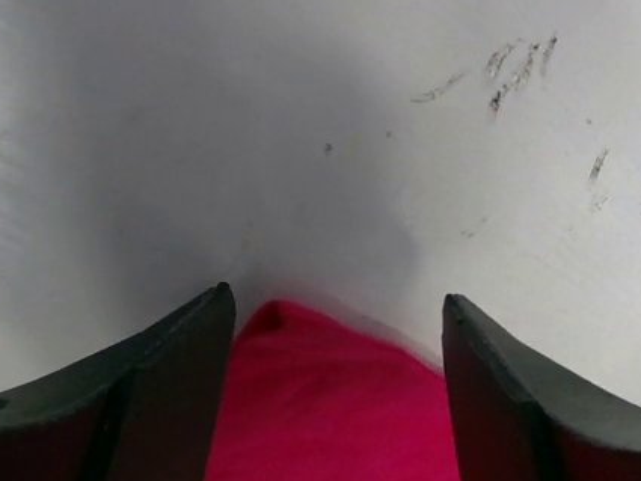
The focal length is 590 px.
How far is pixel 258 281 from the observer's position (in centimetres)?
15.6

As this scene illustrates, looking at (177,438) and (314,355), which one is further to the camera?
(314,355)

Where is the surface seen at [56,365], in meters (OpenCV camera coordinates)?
(-0.065, 0.031, 0.149)

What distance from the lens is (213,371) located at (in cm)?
13.7

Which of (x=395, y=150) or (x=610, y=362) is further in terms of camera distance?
(x=610, y=362)

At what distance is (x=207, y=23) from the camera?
0.401ft

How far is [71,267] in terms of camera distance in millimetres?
138

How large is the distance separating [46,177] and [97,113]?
1.7 cm

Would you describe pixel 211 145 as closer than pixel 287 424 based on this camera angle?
Yes

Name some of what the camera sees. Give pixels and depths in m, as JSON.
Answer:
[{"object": "scuffed desk", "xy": [483, 18], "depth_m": 0.142}, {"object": "crimson t-shirt", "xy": [332, 469], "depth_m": 0.199}]

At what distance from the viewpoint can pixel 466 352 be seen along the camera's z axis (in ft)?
0.385

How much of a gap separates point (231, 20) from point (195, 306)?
61 millimetres

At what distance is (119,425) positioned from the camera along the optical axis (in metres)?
0.086

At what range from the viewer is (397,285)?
173 millimetres

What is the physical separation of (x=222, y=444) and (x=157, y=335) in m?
0.078

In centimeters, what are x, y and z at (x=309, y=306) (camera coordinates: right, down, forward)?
(-0.3, 1.8, 16.6)

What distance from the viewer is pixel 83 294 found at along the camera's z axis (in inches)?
5.60

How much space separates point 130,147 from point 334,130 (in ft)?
0.153
